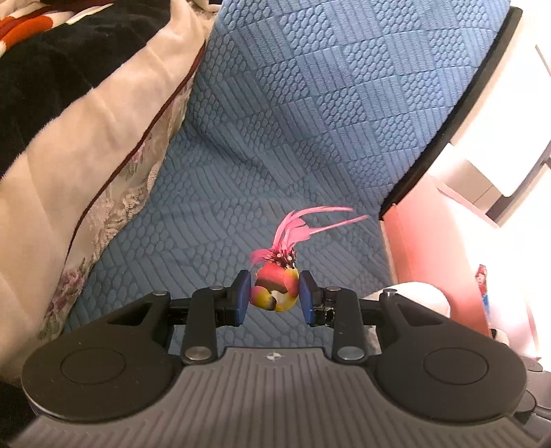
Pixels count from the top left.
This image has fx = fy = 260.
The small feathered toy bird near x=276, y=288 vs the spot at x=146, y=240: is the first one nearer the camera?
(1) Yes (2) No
1
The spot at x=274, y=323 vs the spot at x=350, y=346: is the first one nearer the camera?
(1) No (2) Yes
1
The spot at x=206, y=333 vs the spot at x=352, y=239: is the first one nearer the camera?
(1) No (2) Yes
2
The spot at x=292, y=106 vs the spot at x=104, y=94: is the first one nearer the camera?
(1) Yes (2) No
2
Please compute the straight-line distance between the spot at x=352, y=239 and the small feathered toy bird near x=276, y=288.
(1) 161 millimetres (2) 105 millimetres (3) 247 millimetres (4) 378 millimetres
3
